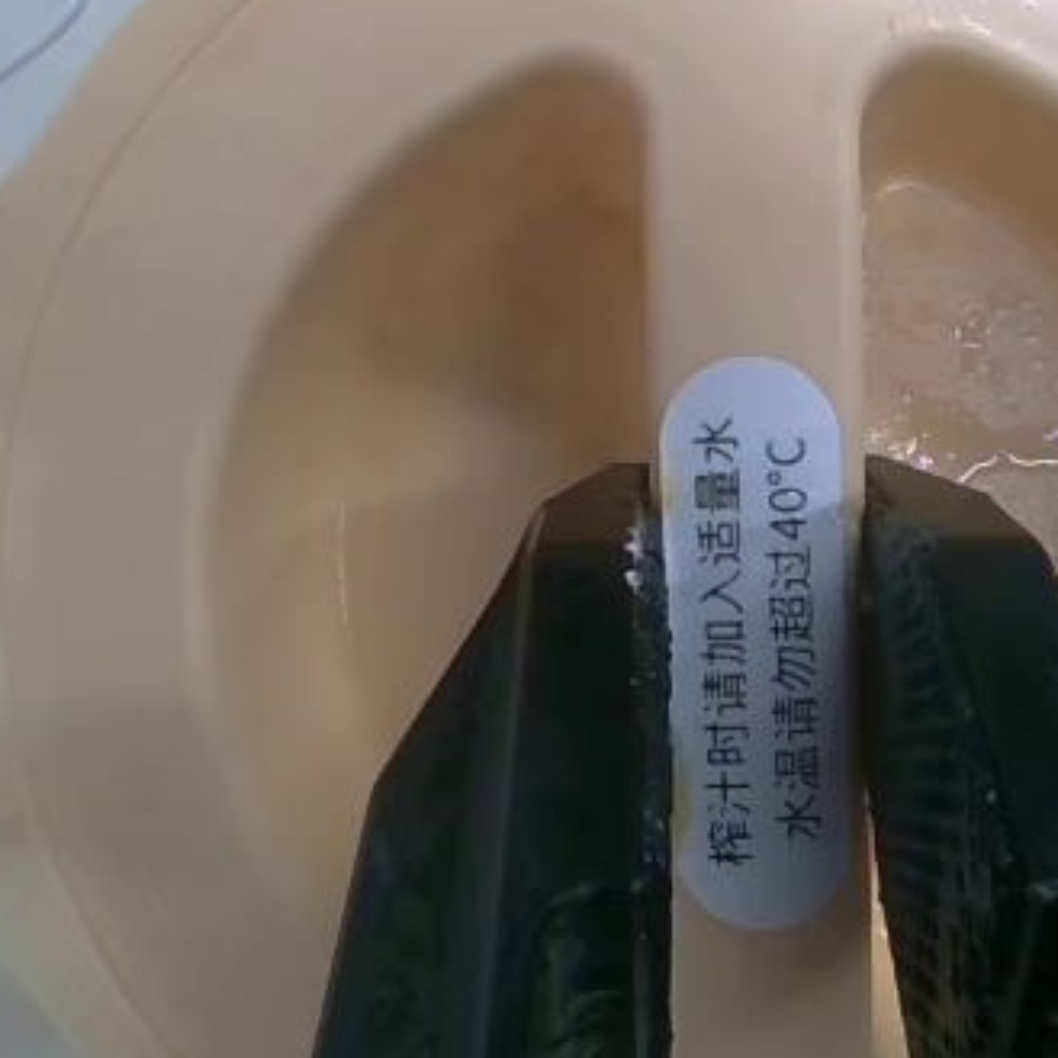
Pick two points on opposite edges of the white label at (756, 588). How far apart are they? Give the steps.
Real span ≈ 3.9 cm
Endpoints: (747, 357), (770, 926)
Span in pixels = √((770 − 747)² + (926 − 357)²) = 569 px
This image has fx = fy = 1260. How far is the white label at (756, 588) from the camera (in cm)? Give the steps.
Depth = focal length × real span ÷ span in pixels = 1260 × 3.9 ÷ 569 = 8.6 cm
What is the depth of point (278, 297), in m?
0.098
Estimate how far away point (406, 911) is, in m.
0.062
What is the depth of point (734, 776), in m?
0.085
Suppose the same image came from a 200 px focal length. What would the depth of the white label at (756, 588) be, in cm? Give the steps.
Depth = focal length × real span ÷ span in pixels = 200 × 3.9 ÷ 569 = 1.4 cm
